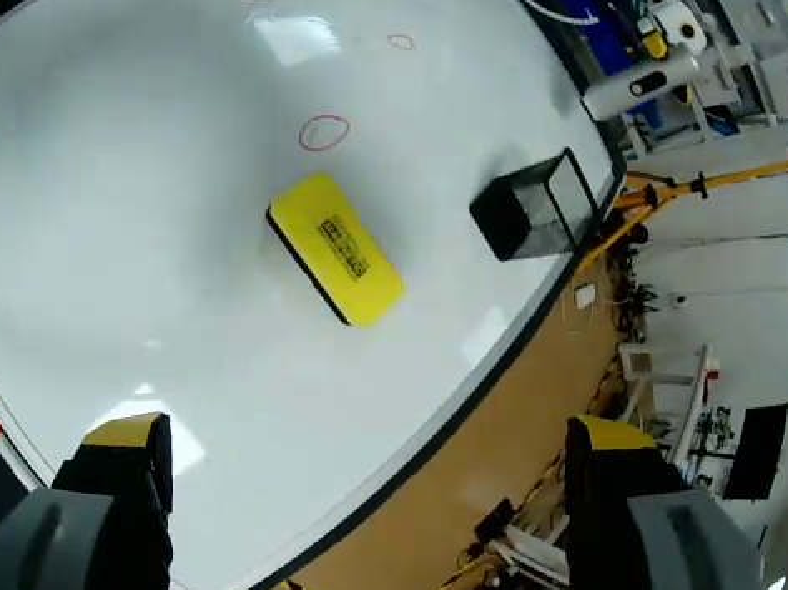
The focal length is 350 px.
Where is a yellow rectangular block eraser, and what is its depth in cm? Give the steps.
Position in the image: (315, 220)
Edge pixels: (292, 188), (380, 315)
Span in the image = √((380 - 292)² + (315 - 188)²) = 155 px
Physical span ≈ 10.8 cm
Distance = focal length × physical span / span in the image = 350 × 10.8 / 155 = 24.4 cm
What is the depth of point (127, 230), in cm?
19.8
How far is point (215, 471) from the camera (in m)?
0.207
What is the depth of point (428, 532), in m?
1.189
